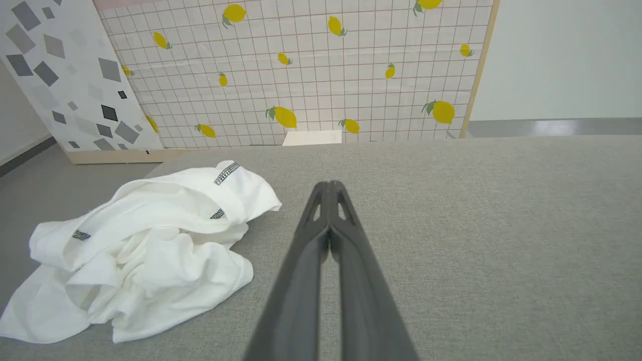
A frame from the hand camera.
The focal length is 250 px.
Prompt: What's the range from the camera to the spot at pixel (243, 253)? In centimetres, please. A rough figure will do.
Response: Roughly 27 centimetres.

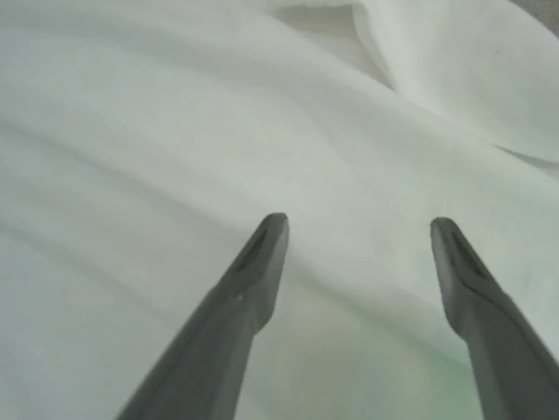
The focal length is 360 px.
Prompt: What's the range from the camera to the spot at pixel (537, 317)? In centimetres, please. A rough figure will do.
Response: Roughly 11 centimetres.

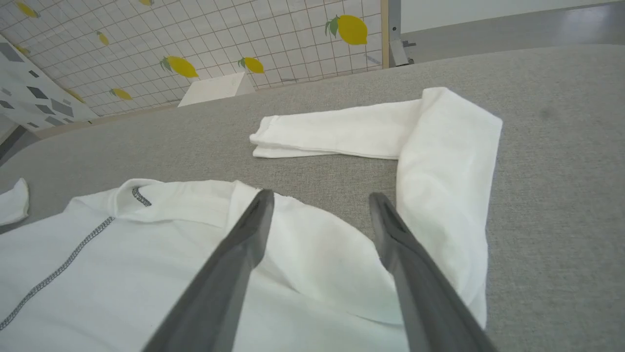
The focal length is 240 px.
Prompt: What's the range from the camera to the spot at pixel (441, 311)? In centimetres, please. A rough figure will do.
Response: Roughly 6 centimetres.

